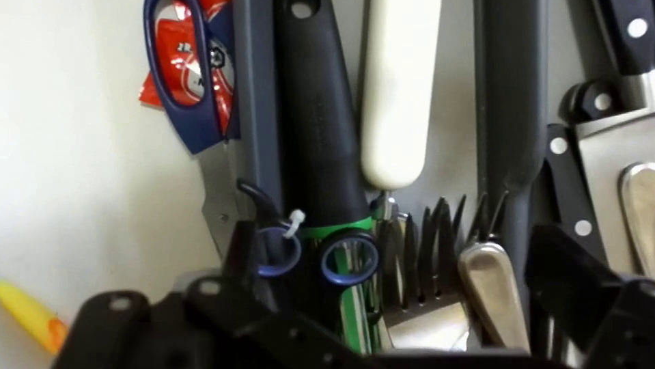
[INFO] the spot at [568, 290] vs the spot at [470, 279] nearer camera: spot at [568, 290]
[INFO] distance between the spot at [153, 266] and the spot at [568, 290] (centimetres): 20
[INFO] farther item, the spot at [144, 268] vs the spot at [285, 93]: spot at [144, 268]
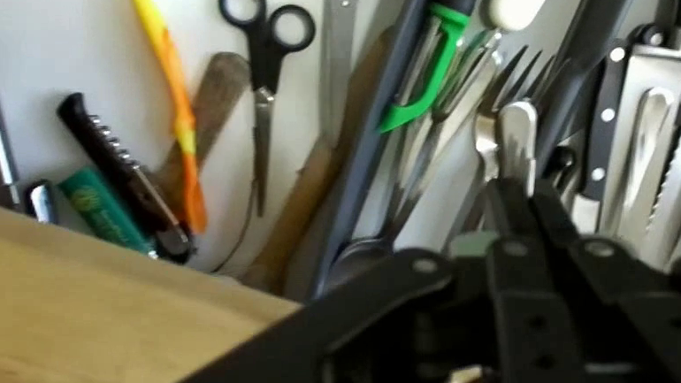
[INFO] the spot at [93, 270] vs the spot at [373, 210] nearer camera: spot at [93, 270]
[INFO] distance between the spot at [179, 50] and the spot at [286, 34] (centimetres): 7
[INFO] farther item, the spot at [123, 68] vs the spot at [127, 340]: spot at [123, 68]
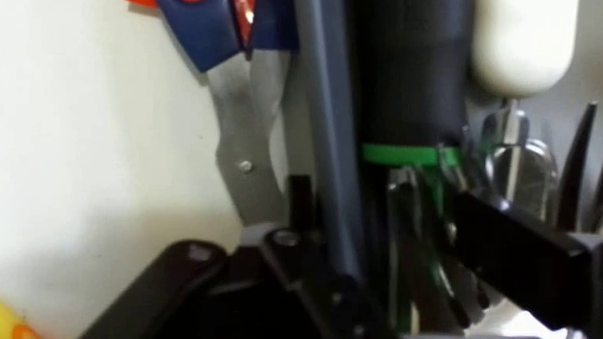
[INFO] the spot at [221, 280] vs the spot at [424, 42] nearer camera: spot at [221, 280]
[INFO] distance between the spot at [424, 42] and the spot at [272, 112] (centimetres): 6
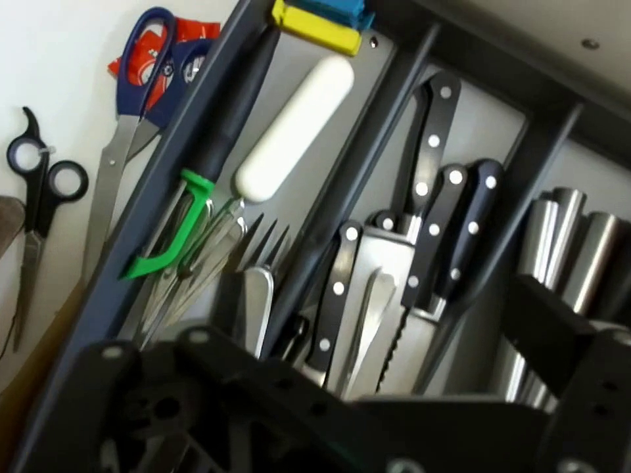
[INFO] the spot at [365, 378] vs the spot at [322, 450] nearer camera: spot at [322, 450]
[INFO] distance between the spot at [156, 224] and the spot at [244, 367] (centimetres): 24
